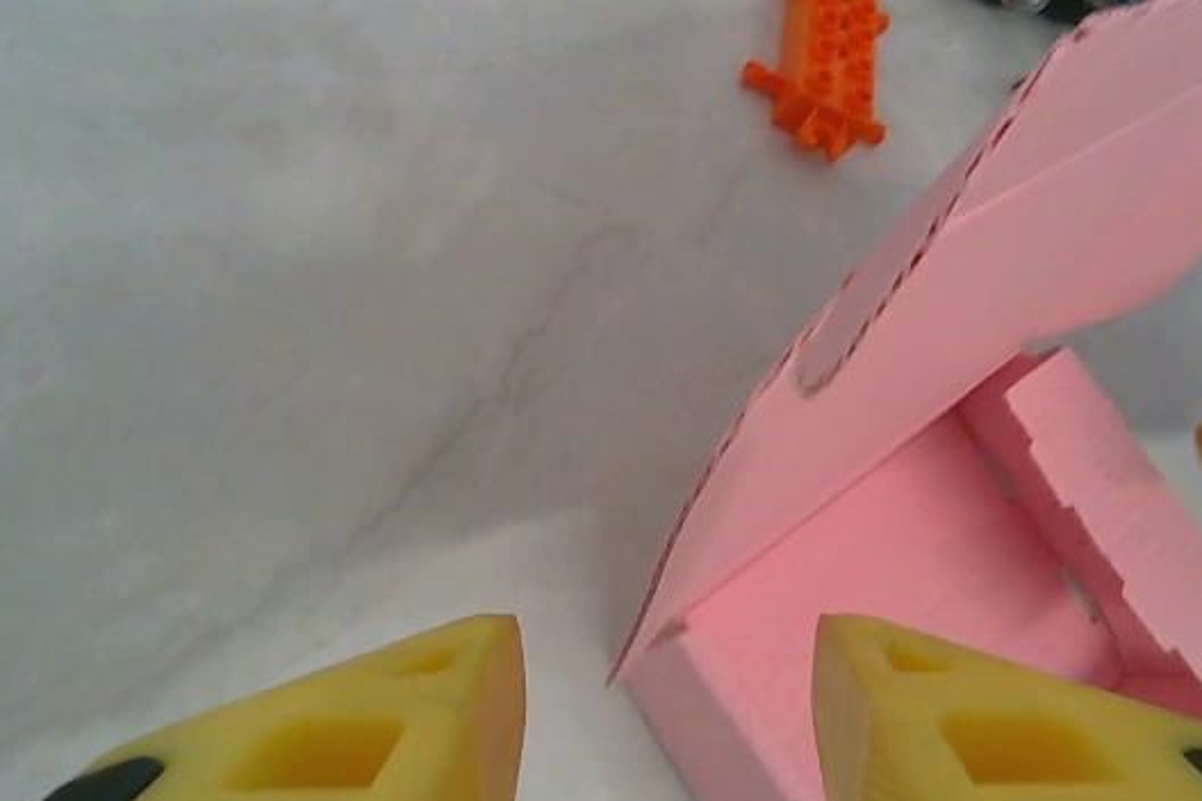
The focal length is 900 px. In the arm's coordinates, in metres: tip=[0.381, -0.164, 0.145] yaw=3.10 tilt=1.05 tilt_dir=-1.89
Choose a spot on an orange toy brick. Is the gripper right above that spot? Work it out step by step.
Orange toy brick: at (822, 85)
Where the gripper would land: (417, 761)
Gap right in the image ≈ 0.107 m
Gap up in the image ≈ 0.215 m
Image right, in the arm's axes = (cos(yaw), sin(yaw)) = (cos(3.10), sin(3.10)) = (-0.999, 0.042)
Image up, in the arm's axes = (-sin(yaw), cos(yaw)) = (-0.042, -0.999)
Move = gap right × image right + gap up × image up = 0.107 × (-0.999, 0.042) + 0.215 × (-0.042, -0.999) = (-0.116, -0.210) m
Target = tip + move = (0.381, -0.164) + (-0.116, -0.210) = (0.265, -0.374) m
Distance to move = √((-0.116)² + (-0.210)²) = 0.240 m
Lined up (within 0.02 m)? 0.240 ≥ 0.02, so no
